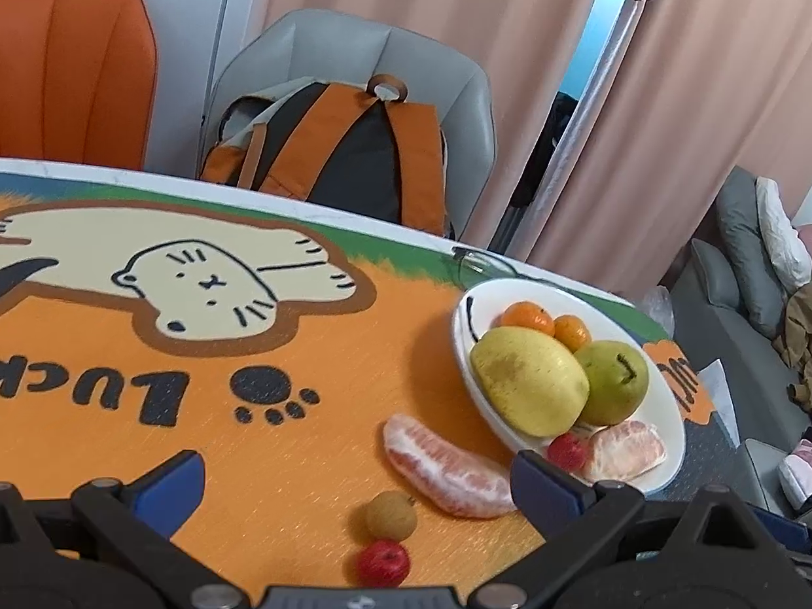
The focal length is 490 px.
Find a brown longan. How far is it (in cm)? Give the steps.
Location: (392, 515)
Opposite edges: (362, 516), (417, 516)
Size in the image = 417 - 362 = 55 px
True size ≈ 2.7 cm
Distance = focal length × true size / size in the image = 490 × 2.7 / 55 = 24.1 cm
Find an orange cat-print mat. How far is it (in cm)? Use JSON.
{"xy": [103, 362], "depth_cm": 26.4}
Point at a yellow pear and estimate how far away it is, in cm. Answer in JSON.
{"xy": [528, 380], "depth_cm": 27.6}
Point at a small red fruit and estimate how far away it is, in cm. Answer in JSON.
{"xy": [384, 564], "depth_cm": 20.7}
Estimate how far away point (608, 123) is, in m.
1.365
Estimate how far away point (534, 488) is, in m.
0.120
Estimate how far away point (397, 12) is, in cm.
117.7
